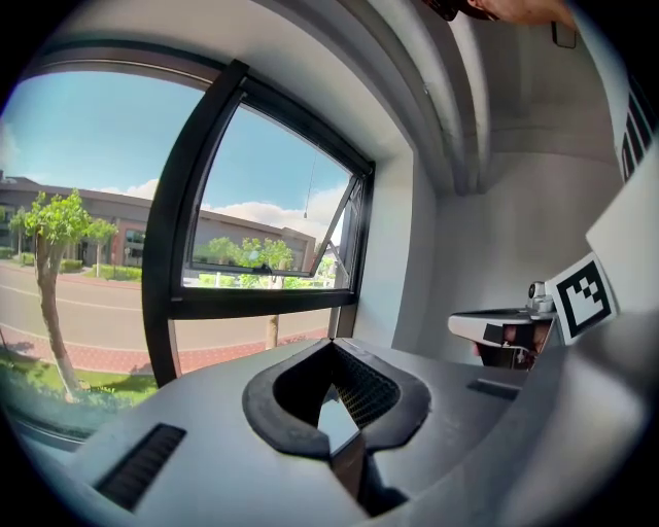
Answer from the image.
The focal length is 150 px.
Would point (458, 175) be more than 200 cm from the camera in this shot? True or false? False.
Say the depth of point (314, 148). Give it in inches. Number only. 27.8
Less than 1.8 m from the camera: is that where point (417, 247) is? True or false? True.
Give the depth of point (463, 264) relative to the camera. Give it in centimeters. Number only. 126.3
